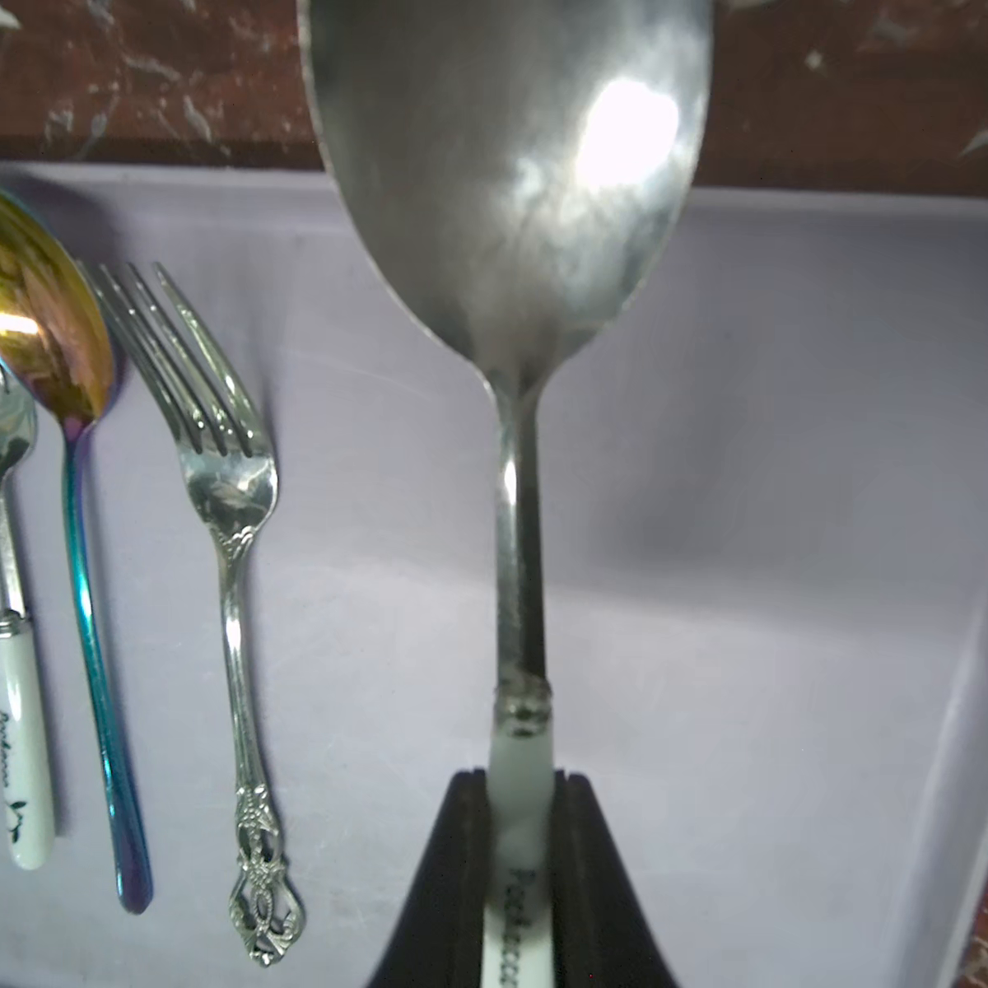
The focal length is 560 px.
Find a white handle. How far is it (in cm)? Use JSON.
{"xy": [23, 743], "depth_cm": 17.0}
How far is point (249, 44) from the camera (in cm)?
12.8
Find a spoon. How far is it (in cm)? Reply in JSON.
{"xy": [29, 303], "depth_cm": 12.8}
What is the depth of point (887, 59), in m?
0.112
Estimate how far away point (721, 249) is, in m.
0.121
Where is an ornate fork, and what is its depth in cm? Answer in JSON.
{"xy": [199, 393], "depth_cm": 14.5}
